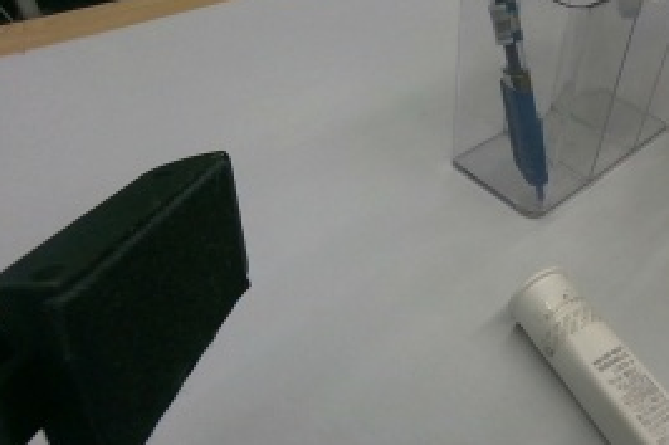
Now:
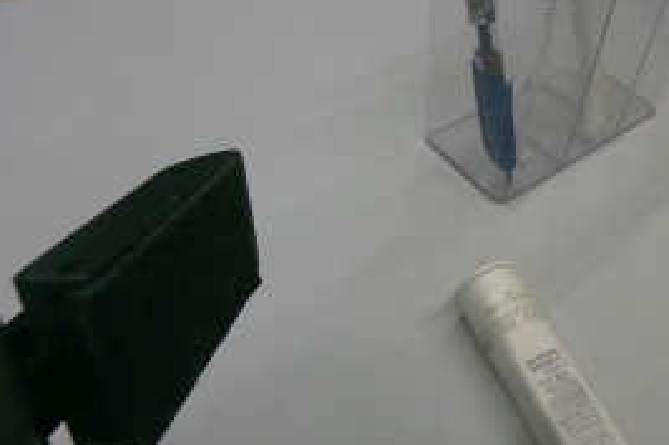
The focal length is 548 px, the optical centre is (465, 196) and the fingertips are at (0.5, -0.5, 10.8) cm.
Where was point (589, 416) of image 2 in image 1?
[664, 410]
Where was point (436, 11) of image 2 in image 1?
[463, 35]
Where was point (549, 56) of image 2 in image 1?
[573, 74]
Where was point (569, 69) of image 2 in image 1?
[593, 85]
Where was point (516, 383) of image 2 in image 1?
[583, 383]
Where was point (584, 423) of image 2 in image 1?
[661, 417]
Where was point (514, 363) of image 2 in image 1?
[580, 364]
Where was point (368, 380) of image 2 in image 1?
[429, 394]
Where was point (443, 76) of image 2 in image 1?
[468, 100]
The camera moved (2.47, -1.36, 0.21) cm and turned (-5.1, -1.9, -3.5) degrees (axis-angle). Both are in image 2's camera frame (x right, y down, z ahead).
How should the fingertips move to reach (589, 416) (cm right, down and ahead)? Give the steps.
Same point in image 1: (664, 410)
Lens distortion: small
Without the rotation = (664, 410) rotated by (5.1, 1.9, 3.5) degrees = (666, 370)
Shift in x = 666 - 589 = 77 px
Pixels from centre = 666 - 465 = 201 px
Depth = (focal length * move right - pixels from centre * move ahead) / shift = (548 * 2.47 - 201 * 0.21) / 77 = (1353.56 - 42.21) / 77 = 1311.35 / 77 = 17.0 cm
Right of the camera = (x - centre x) * depth / focal length = (589 - 465) * 17.0 / 548 = 3.8 cm
Down from the camera = (y - centre y) * depth / focal length = (416 - 196) * 17.0 / 548 = 6.8 cm
From the fingertips = (right, down, depth) - fingertips = (3.8, 6.8, 17.0) - (0.5, -0.5, 10.8) = (3.3, 7.3, 6.2) cm
Would the fingertips close on that exact spot? no
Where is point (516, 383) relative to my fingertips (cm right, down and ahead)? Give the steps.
Same point in image 1: (583, 383)
Lens distortion: small
Without the rotation = (583, 383) rotated by (5.1, 1.9, 3.5) degrees = (589, 338)
Shift in x = 589 - 516 = 73 px
Pixels from centre = 589 - 465 = 124 px
Depth = (focal length * move right - pixels from centre * move ahead) / shift = (548 * 2.47 - 124 * 0.21) / 73 = (1353.56 - 26.04) / 73 = 1327.52 / 73 = 18.2 cm
Right of the camera = (x - centre x) * depth / focal length = (516 - 465) * 18.2 / 548 = 1.7 cm
Down from the camera = (y - centre y) * depth / focal length = (383 - 196) * 18.2 / 548 = 6.2 cm
From the fingertips = (right, down, depth) - fingertips = (1.7, 6.2, 18.2) - (0.5, -0.5, 10.8) = (1.2, 6.7, 7.4) cm
Would the fingertips close on that exact spot? no
